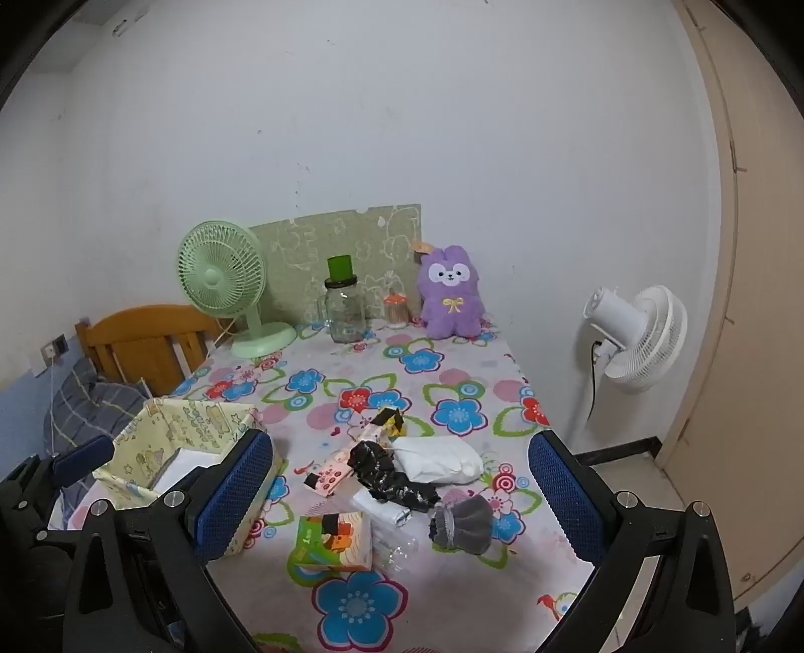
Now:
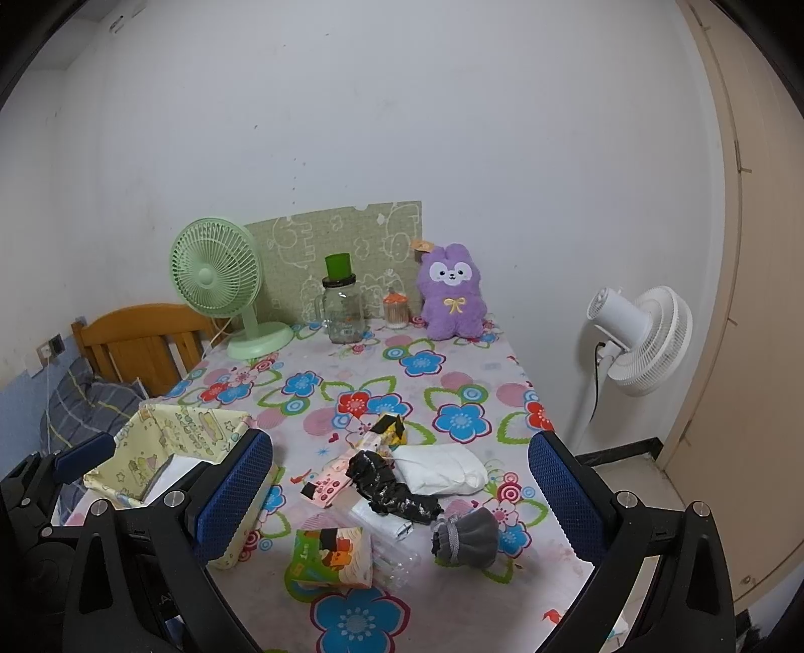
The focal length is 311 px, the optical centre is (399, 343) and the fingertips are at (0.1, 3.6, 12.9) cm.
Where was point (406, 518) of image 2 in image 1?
[405, 505]
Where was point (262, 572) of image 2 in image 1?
[265, 559]
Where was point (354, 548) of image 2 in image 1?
[354, 532]
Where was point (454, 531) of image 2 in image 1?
[450, 516]
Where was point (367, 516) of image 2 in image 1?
[367, 504]
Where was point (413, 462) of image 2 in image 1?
[412, 452]
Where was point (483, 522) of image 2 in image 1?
[478, 508]
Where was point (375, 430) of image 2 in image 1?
[375, 422]
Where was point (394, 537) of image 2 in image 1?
[393, 523]
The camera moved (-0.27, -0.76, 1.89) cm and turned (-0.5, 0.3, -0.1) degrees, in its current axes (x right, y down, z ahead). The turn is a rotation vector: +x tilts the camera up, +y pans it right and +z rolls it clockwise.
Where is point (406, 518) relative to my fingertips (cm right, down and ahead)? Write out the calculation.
Same point in image 1: (405, 505)
Lens distortion: too large to triangulate
Estimated depth ≈ 26.4 cm
Right of the camera ≈ 0.7 cm
Down from the camera ≈ 16.8 cm
Offset = (right, down, depth) - fingertips = (0.7, 16.8, 26.4) - (0.1, 3.6, 12.9) = (0.6, 13.2, 13.5) cm
Between the fingers? no
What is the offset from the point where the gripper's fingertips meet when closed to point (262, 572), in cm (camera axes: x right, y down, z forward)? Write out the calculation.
Same point in image 1: (265, 559)
Lens distortion: too large to triangulate
Estimated depth ≈ 21.9 cm
Right of the camera ≈ -13.4 cm
Down from the camera ≈ 22.3 cm
Offset = (right, down, depth) - fingertips = (-13.4, 22.3, 21.9) - (0.1, 3.6, 12.9) = (-13.5, 18.7, 9.0) cm
Between the fingers? no
